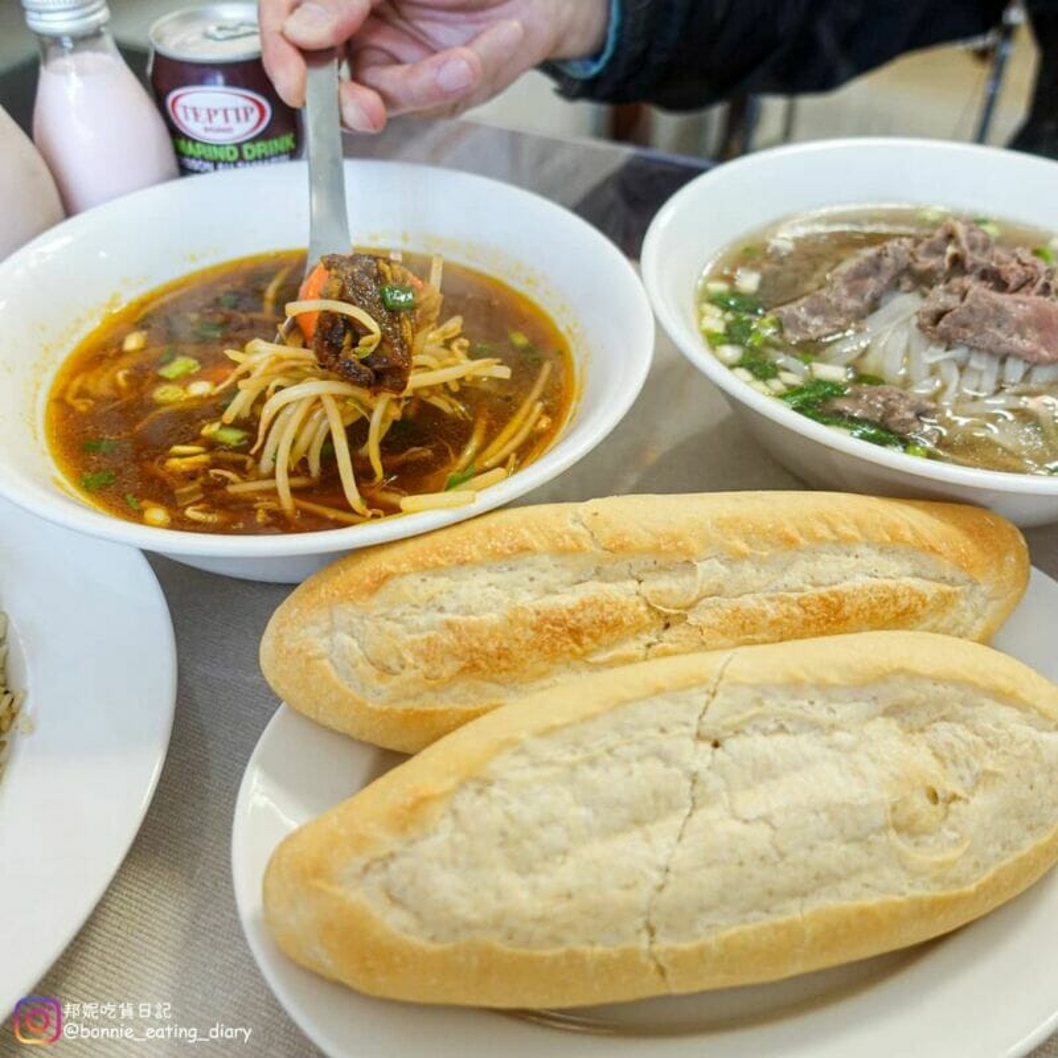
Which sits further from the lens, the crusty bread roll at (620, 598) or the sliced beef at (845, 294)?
That would be the sliced beef.

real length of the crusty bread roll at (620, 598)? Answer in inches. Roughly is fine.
About 8 in, I think.

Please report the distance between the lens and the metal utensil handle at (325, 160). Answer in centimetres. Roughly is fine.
The metal utensil handle at (325, 160) sits about 48 cm away.

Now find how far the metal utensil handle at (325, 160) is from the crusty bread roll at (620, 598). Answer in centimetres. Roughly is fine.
I get 19 cm.

